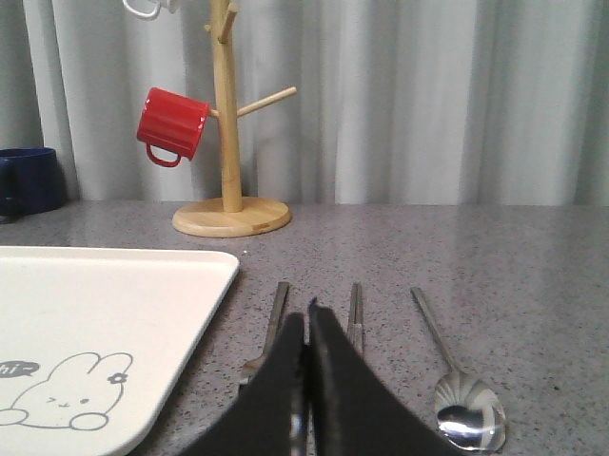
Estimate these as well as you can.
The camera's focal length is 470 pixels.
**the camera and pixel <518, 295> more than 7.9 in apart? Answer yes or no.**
yes

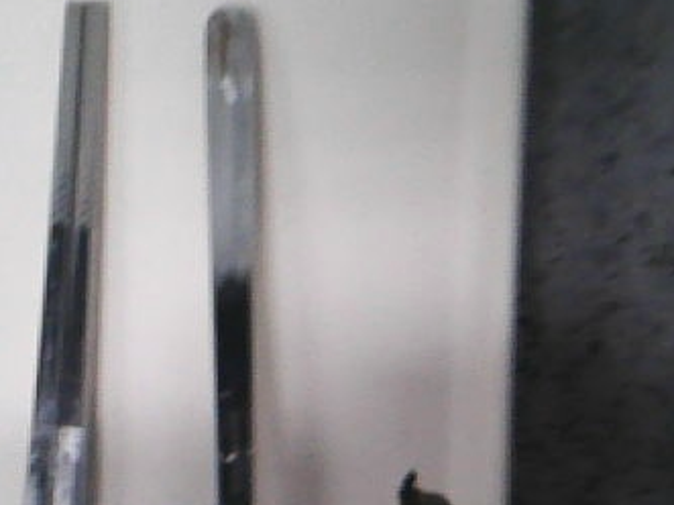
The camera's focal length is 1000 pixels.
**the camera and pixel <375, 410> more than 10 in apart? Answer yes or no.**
no

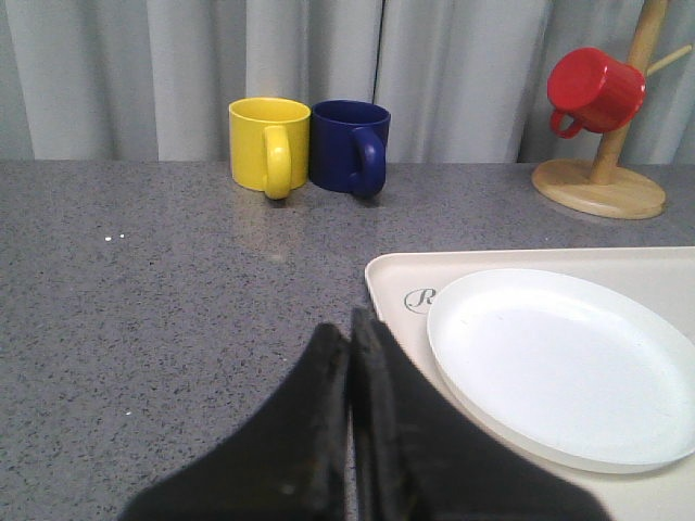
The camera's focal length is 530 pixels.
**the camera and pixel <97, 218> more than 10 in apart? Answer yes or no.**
yes

